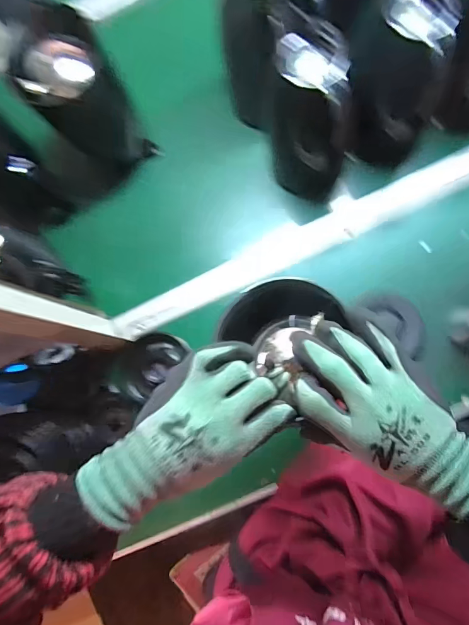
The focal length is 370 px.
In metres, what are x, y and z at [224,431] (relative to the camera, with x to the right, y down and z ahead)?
(-0.007, 0.086, 0.251)

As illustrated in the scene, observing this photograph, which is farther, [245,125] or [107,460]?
[245,125]

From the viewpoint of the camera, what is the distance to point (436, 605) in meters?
0.42

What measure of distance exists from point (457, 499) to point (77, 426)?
528 mm

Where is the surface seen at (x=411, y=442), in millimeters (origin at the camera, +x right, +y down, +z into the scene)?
(129, 95, 244)

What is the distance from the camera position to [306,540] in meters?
0.43

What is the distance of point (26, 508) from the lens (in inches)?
10.66

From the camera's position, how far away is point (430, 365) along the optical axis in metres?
0.54

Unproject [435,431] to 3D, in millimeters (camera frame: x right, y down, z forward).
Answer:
(149, 89, 246)

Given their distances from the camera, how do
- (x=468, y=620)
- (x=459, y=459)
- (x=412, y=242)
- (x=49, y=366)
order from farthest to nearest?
(x=49, y=366) → (x=412, y=242) → (x=468, y=620) → (x=459, y=459)

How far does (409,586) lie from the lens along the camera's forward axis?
44.8cm

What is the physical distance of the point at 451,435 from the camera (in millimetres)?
251

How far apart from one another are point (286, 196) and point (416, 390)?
0.47m

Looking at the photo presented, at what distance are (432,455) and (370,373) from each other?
7.6cm

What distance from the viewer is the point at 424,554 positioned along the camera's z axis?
0.45 metres

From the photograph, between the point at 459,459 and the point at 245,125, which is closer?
the point at 459,459

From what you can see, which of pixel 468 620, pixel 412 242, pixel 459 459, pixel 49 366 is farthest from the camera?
pixel 49 366

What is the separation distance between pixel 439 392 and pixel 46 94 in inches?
27.34

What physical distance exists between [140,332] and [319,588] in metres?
0.47

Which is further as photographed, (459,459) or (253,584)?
(253,584)

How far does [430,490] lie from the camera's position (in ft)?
0.80

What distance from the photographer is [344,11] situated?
619mm

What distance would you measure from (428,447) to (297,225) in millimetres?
475
